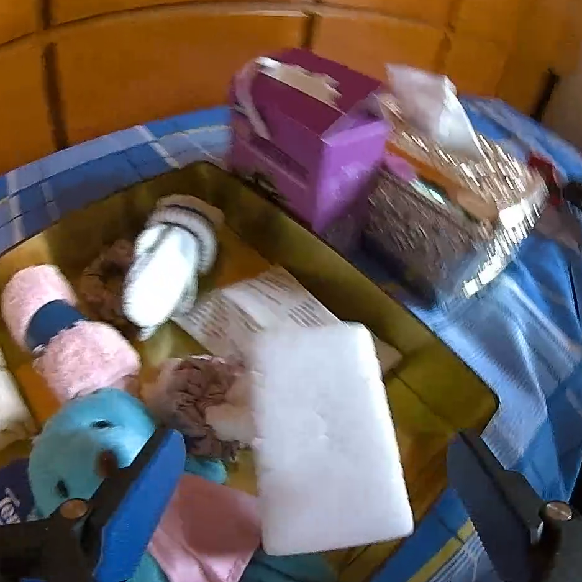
Moving sideways, through which edge could the blue plush toy leave the frame after the shorter trip: right or left?
Answer:
left
If a sideways scanning beam hits the white foam sponge after the white sock at (x=166, y=264), is it travelling toward the left or right?
Answer:
right
A vertical line starts at the photo's centre and slides sideways. To reach a side edge without ever crossing the patterned tissue box at (x=449, y=215), which way should it slide, right or left?
Answer:
left
If this were one lens of a stereo pair, which would show the larger disparity between left and right images: the white sock at (x=166, y=264) or the white foam sponge?
Answer:
the white foam sponge
If the arm swaps the places of the blue plush toy and the white foam sponge, which way does the blue plush toy travel in the image, right or left?
Answer:
right
